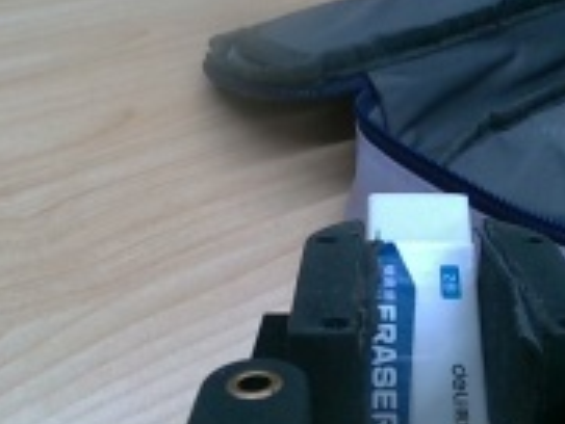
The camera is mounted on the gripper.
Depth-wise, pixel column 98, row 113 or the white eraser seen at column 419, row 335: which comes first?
the white eraser seen at column 419, row 335
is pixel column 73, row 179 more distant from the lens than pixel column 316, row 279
yes
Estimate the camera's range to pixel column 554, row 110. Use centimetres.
approx. 26.6 cm
